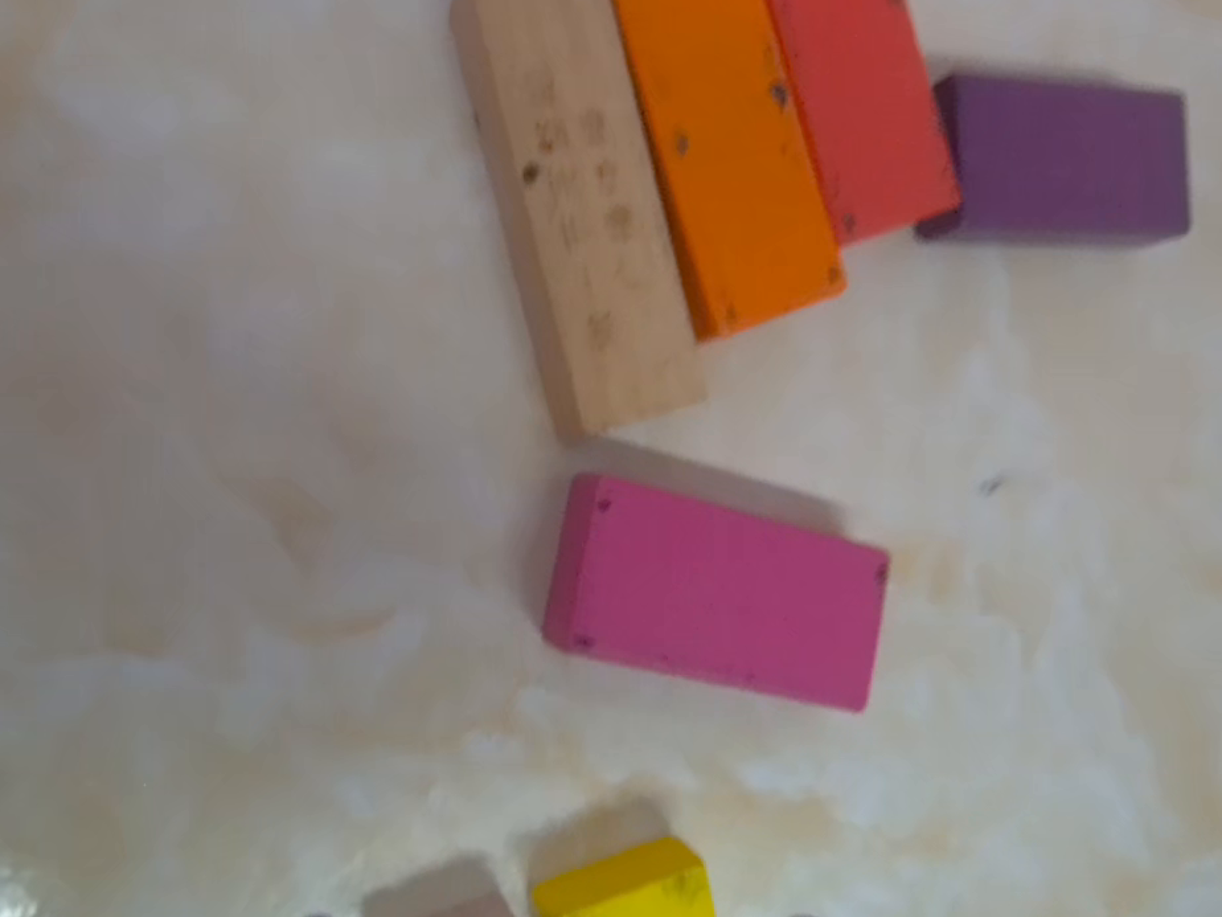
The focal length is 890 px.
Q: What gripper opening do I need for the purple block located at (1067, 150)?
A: Around 3.0 cm, I'd say.
